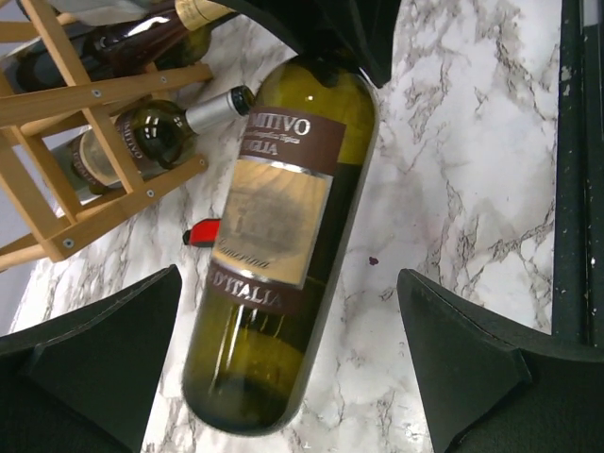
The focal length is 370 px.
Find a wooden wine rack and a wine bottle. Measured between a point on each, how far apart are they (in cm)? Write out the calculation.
Wooden wine rack: at (36, 115), depth ~ 29.3 cm
Wine bottle: at (309, 134), depth ~ 18.0 cm
Difference across the image ~ 22.2 cm
Depth difference = 29.3 - 18.0 = 11.3 cm
Total distance = sqrt(difference across the image**2 + depth difference**2) = sqrt(22.2**2 + 11.3**2) = 24.9 cm
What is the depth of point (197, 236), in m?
0.428
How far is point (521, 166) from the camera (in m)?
0.306
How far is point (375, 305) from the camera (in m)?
0.328
